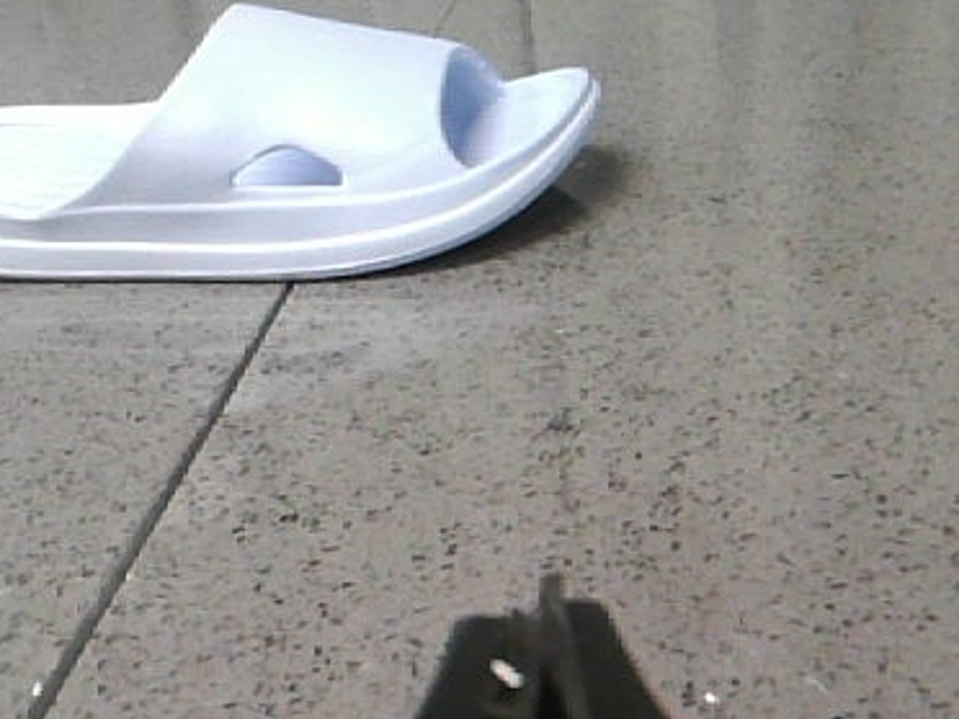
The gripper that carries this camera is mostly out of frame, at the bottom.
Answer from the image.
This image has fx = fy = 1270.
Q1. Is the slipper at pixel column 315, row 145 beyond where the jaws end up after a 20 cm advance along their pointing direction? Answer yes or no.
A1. Yes.

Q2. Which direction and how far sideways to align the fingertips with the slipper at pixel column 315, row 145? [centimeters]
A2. left 6.1

